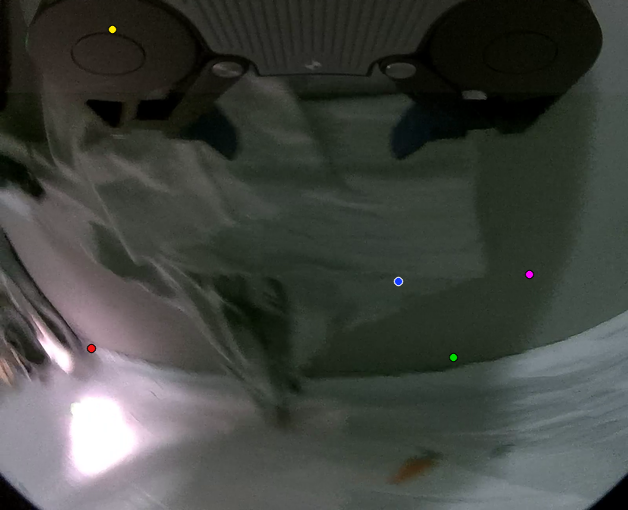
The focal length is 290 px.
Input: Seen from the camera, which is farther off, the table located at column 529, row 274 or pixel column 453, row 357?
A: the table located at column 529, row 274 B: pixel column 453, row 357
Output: B
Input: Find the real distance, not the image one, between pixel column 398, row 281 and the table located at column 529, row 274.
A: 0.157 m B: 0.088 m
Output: A
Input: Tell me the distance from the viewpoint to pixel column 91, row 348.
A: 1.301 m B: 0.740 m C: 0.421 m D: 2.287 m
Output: C
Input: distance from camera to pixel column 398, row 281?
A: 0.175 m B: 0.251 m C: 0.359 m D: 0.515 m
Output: B
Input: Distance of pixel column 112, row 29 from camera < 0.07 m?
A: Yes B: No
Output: A
